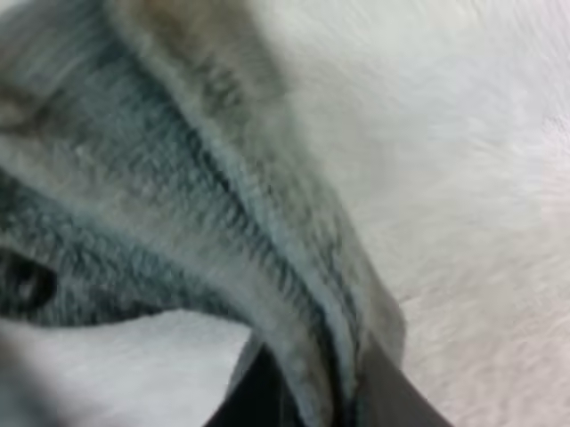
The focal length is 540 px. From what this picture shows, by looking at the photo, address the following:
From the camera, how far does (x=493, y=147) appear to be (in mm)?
237

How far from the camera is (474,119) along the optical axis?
0.23 metres

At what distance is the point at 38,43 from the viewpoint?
0.407ft

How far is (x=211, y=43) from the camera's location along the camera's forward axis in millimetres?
135

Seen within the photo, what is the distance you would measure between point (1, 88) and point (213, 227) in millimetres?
57

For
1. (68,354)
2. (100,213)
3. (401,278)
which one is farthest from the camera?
(401,278)

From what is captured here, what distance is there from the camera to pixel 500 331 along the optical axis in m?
0.24

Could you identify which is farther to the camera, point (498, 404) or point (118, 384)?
point (498, 404)

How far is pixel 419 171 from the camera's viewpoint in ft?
0.74

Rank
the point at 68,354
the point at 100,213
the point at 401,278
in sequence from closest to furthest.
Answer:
the point at 100,213 → the point at 68,354 → the point at 401,278

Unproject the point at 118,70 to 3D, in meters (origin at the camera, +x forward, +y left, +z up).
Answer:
(0.129, 0.042, 0.036)

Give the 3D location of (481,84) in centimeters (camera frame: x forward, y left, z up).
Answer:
(23.3, -7.9, 5.9)

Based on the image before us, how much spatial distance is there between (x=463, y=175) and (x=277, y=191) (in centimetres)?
12.4

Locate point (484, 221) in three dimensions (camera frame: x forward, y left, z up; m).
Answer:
(0.239, -0.082, 0.000)

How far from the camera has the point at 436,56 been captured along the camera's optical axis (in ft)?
0.74

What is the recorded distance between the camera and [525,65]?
0.786ft

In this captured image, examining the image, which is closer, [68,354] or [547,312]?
[68,354]

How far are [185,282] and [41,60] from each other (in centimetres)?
6.1

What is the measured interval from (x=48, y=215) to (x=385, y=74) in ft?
0.47

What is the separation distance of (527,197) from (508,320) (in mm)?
56

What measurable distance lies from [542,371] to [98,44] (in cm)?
23.1

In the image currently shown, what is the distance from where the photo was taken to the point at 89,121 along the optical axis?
0.419 ft

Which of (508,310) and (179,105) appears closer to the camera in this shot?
(179,105)
